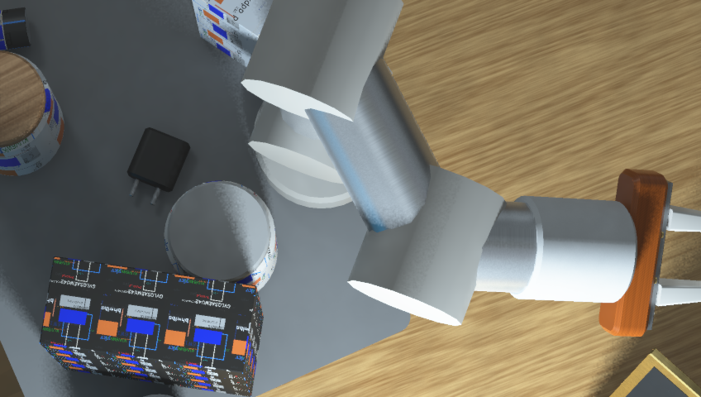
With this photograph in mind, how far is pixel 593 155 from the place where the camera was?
2278mm

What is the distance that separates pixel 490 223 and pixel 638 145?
0.40m

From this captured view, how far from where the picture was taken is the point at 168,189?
2.26 metres

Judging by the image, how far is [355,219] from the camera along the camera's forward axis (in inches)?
89.29

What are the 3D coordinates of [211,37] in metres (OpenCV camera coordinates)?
(-0.115, -0.133, 2.262)

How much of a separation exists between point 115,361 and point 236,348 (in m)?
0.12

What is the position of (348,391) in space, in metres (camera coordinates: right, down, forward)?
(-0.002, 0.159, 2.245)

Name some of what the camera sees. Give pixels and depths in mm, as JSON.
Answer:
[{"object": "box", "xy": [153, 326], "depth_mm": 2051}]

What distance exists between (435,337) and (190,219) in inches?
9.43

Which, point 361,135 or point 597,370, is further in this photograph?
point 597,370

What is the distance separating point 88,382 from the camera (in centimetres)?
224.5

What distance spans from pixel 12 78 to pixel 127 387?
0.28m

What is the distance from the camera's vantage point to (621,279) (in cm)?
195.0

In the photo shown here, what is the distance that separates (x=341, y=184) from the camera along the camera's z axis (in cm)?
223.7

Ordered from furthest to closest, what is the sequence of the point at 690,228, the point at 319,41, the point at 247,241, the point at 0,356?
the point at 0,356 → the point at 247,241 → the point at 690,228 → the point at 319,41

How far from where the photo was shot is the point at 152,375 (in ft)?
7.14

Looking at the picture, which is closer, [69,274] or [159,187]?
[69,274]

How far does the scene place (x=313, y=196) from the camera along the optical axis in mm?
2235
